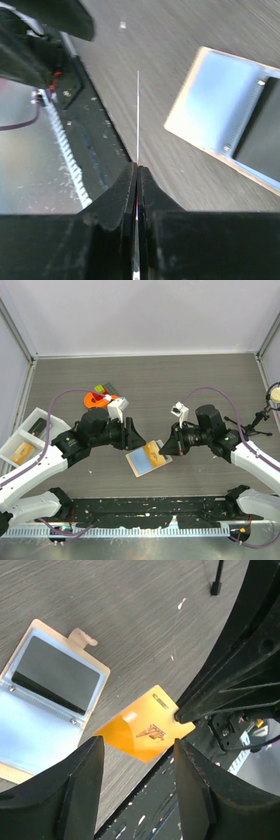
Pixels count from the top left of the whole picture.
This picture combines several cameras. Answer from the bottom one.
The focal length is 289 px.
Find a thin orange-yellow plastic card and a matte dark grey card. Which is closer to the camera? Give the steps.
Thin orange-yellow plastic card: pixel (143, 730), depth ≈ 20.7 cm
Matte dark grey card: pixel (55, 673), depth ≈ 30.7 cm
Comparison: 20.7 < 30.7
Answer: thin orange-yellow plastic card
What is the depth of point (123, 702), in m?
0.366
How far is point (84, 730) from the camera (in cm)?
32.9
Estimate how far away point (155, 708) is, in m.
0.195
